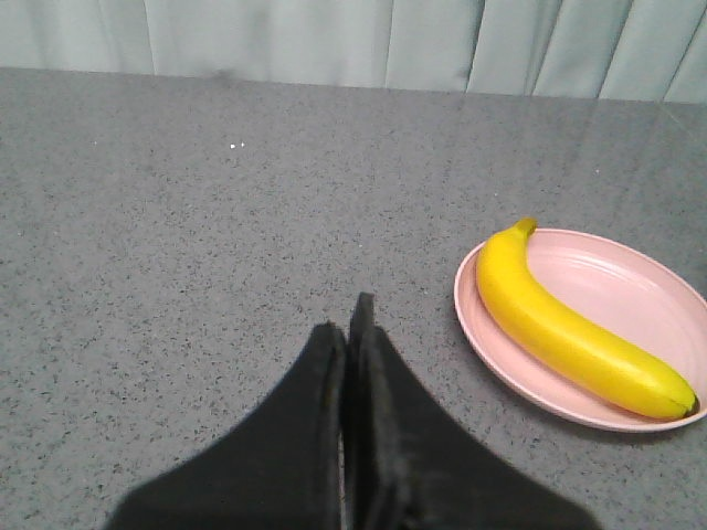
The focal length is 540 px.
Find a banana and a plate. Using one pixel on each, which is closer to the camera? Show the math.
Banana: pixel (616, 370), depth ≈ 35.2 cm
Plate: pixel (620, 287), depth ≈ 45.7 cm
Depths: 35.2 < 45.7
Answer: banana
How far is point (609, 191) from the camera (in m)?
0.586
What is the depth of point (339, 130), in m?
0.662
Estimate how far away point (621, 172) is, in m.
0.618
